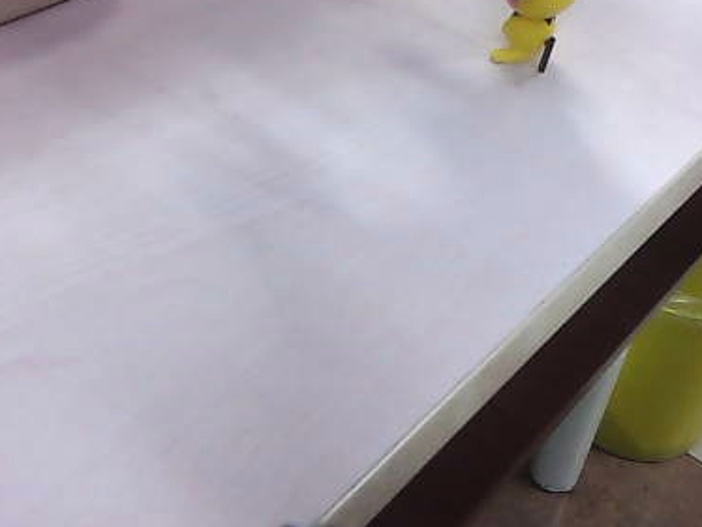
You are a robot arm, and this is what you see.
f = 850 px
Question: Give me the depth of the point at (691, 104). Measure in cm.
Answer: 32.3 cm

Question: Give an estimate of the distance between the point at (565, 255) and the point at (61, 240). Measure in cm.
Answer: 15.7 cm

Question: I'd like the distance from the camera to the point at (104, 336). Measure in cm.
Answer: 24.3 cm

Question: Which is nearer to us in this shot, the point at (158, 334) or the point at (393, 130)?
Answer: the point at (158, 334)

Question: Could you estimate how far the point at (565, 255) is from the camera? Measure in cm.
Answer: 26.5 cm

Question: How far is the point at (549, 271) from me, looking through this camera? Measure in cm.
Answer: 26.0 cm

Question: What distance is the point at (61, 240) from the camera at? Measure in cm.
Answer: 26.8 cm

